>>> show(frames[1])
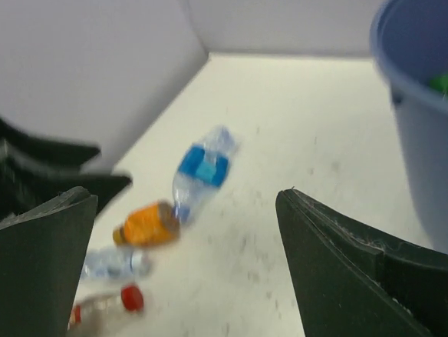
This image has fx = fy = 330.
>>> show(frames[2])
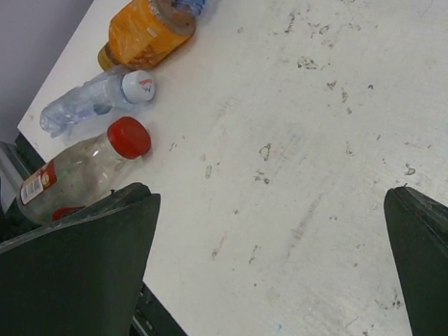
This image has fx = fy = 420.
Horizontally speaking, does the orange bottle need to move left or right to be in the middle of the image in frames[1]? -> right
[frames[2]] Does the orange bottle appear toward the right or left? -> left
